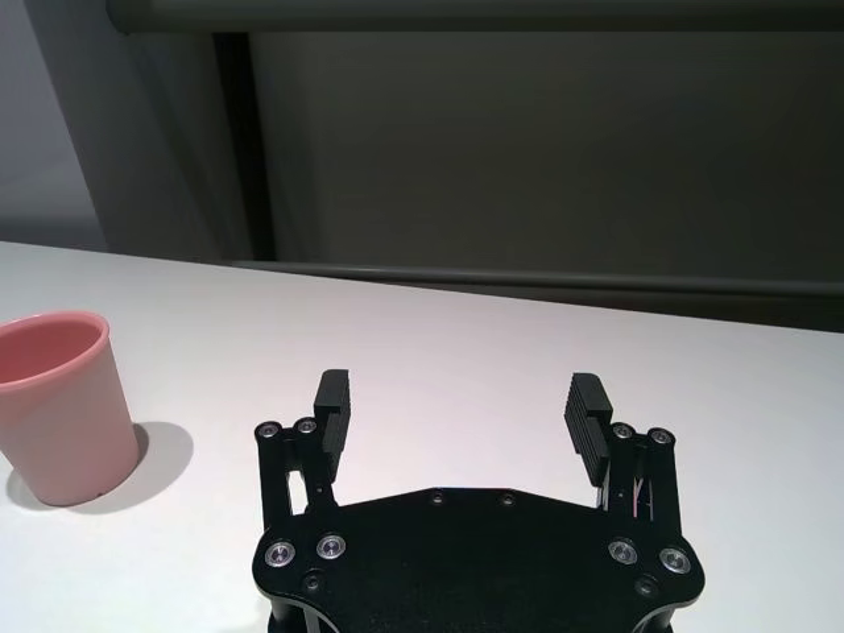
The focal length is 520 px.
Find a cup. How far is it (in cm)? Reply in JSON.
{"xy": [60, 405], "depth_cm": 22.6}
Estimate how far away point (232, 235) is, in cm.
93.2
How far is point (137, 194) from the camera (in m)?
0.65
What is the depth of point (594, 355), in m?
0.38
